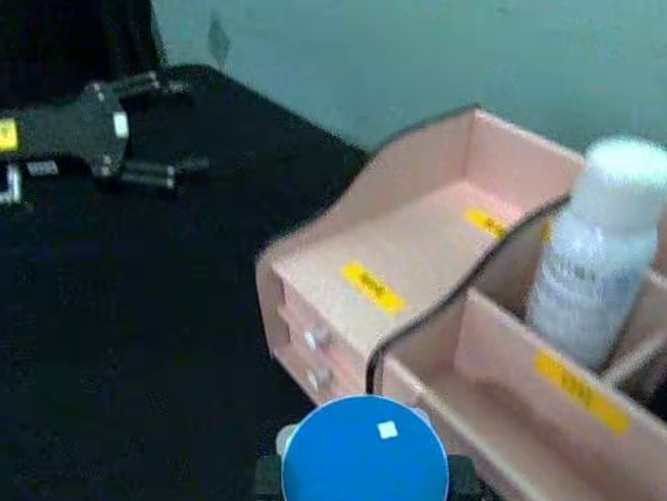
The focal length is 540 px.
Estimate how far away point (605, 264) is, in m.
0.226
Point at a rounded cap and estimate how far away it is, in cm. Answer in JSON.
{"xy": [627, 180], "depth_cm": 20.6}
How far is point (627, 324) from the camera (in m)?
0.282
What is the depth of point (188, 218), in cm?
53.1
